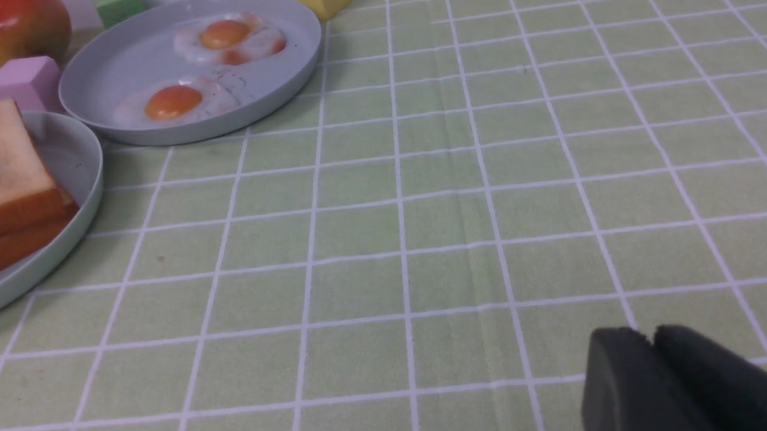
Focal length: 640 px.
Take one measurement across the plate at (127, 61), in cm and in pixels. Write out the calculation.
Actual size ≈ 18.1 cm
Edges: (61, 101), (320, 40)
Apparent size = √((320 − 61)² + (101 − 40)²) = 266 px
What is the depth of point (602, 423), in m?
0.089
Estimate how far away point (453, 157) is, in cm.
36.7
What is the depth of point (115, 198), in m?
0.384
